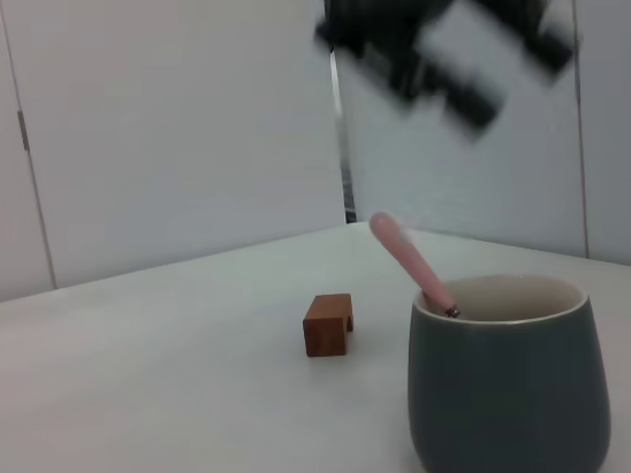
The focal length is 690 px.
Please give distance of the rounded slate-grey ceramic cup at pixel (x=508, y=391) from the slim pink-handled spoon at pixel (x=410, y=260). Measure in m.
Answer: about 0.081 m
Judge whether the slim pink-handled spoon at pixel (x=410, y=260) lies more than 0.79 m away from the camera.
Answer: nope
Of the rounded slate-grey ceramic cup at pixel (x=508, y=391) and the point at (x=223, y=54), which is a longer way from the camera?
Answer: the point at (x=223, y=54)
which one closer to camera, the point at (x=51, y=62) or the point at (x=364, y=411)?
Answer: the point at (x=364, y=411)
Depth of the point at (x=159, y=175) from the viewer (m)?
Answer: about 0.895 m
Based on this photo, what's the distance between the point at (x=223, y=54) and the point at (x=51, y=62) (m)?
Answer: about 0.210 m
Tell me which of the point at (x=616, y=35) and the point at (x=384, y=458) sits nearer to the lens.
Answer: the point at (x=384, y=458)
